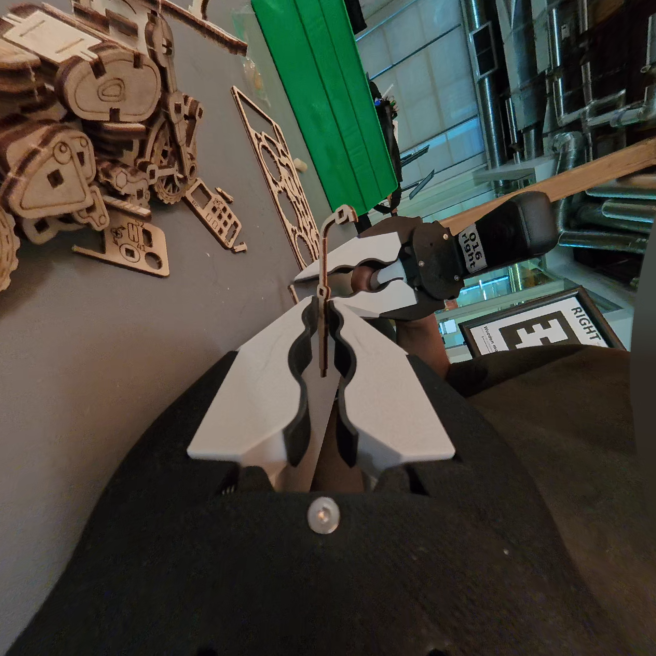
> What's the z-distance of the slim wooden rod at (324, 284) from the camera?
It's about 13.6cm away.
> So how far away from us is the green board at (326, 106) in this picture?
Estimated at 36.4cm.
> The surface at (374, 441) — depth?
The camera is 6.7cm from the surface at (374, 441).
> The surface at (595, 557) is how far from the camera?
Somewhere near 15.1cm.
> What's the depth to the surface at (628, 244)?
The camera is 255.7cm from the surface at (628, 244).
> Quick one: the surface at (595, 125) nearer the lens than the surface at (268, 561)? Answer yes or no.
no
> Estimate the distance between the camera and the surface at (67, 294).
Around 8.3cm.
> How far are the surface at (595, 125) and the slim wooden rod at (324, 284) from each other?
It's about 422.5cm.
